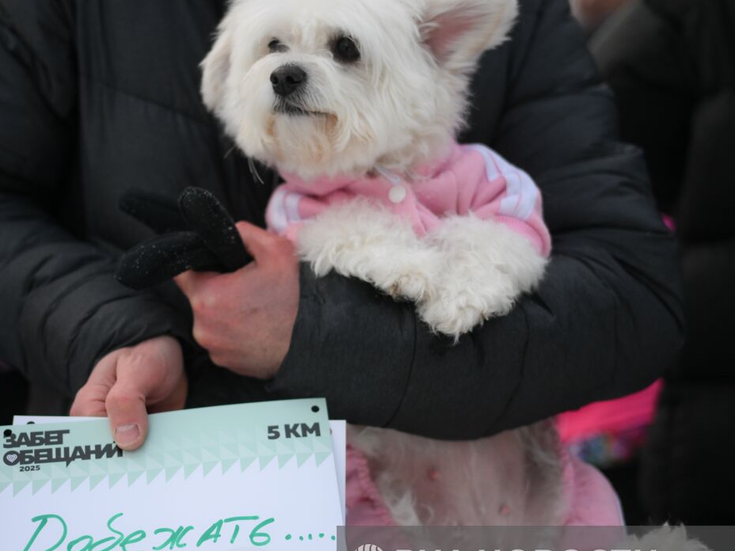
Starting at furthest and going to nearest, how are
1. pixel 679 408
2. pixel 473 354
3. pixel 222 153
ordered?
pixel 679 408 > pixel 222 153 > pixel 473 354

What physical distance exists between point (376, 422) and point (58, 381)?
0.40 m

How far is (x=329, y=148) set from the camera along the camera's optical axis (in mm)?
1328

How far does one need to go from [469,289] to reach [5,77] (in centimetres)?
65

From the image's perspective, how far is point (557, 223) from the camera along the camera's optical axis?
1335mm

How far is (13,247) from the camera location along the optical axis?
3.84ft

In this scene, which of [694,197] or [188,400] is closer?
[188,400]

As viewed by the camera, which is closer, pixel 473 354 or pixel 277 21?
pixel 473 354

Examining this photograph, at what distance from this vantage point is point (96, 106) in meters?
1.20

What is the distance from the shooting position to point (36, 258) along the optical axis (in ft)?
3.79

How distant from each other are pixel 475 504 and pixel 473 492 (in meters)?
0.02

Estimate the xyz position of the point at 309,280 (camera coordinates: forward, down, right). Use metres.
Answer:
(1.11, 0.01, -0.07)

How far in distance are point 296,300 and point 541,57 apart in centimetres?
56

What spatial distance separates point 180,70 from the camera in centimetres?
126

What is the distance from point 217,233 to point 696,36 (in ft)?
3.77

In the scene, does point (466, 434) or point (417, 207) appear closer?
point (466, 434)

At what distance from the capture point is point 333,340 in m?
1.04

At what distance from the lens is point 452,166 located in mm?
1364

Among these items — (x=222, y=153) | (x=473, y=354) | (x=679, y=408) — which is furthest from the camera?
(x=679, y=408)

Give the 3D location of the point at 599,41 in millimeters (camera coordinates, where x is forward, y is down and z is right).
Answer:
(2049, -513, 509)

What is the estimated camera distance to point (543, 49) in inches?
53.6

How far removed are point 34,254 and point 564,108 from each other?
0.76 metres

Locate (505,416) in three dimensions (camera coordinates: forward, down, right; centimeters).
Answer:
(113, 17, 17)
